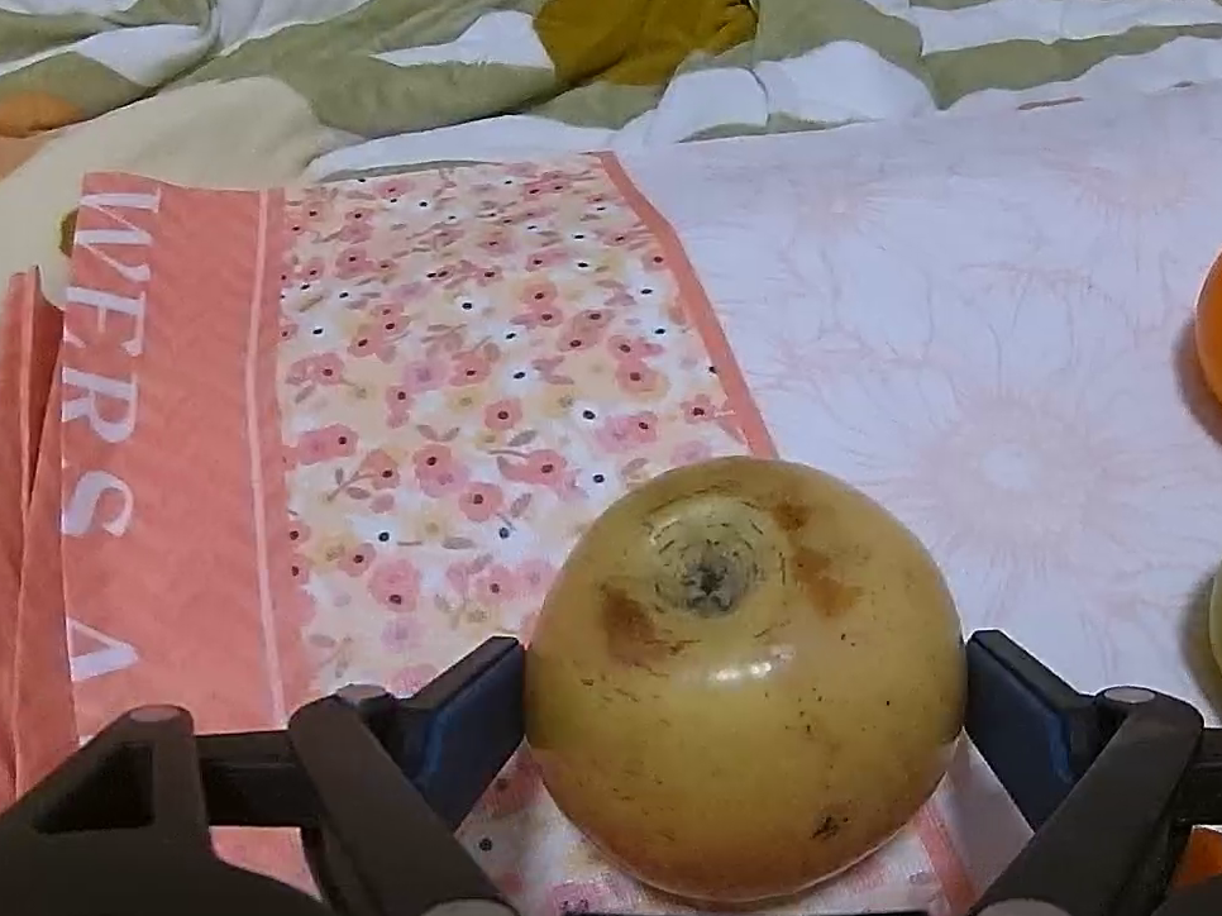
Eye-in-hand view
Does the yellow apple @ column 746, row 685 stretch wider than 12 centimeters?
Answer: no
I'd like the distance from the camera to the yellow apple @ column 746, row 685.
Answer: It's about 11.6 centimeters away.
